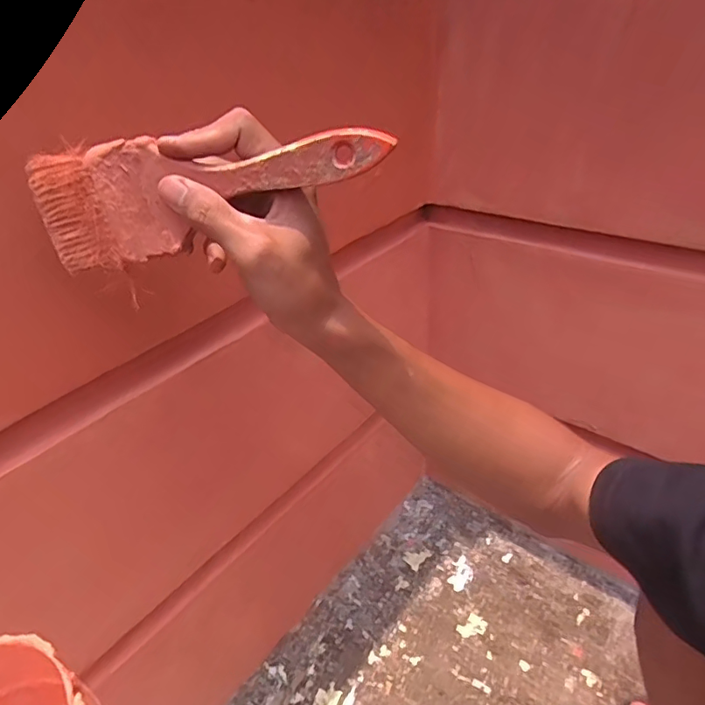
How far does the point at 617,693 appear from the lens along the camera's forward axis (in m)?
0.705

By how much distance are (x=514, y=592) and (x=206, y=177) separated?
0.812 metres

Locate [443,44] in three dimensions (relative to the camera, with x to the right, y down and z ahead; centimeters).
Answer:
(10.9, -37.2, 62.0)

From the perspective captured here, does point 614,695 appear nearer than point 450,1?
No

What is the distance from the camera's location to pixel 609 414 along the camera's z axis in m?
0.684

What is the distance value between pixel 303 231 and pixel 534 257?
0.450 m

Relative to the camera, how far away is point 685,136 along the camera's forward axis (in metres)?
0.373

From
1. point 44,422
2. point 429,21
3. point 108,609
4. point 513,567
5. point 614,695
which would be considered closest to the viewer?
point 44,422

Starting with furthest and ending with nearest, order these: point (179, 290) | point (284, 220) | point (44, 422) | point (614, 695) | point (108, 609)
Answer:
1. point (614, 695)
2. point (108, 609)
3. point (179, 290)
4. point (44, 422)
5. point (284, 220)

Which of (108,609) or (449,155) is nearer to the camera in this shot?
(108,609)

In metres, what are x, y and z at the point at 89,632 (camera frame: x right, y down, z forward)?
(-0.266, 0.284, 0.520)

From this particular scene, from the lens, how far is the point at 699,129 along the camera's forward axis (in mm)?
356

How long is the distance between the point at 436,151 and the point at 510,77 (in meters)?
0.218

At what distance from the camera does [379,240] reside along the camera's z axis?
677 mm

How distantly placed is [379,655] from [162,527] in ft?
1.315

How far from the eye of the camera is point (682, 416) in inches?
24.93

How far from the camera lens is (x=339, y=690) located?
2.403 ft

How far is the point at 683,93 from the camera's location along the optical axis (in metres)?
0.314

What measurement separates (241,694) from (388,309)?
0.585 m

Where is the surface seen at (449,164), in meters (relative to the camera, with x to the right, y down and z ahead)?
(0.141, -0.273, 0.749)

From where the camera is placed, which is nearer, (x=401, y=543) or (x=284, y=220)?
(x=284, y=220)

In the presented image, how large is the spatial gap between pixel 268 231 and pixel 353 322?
7.5cm

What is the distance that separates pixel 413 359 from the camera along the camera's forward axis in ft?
1.117
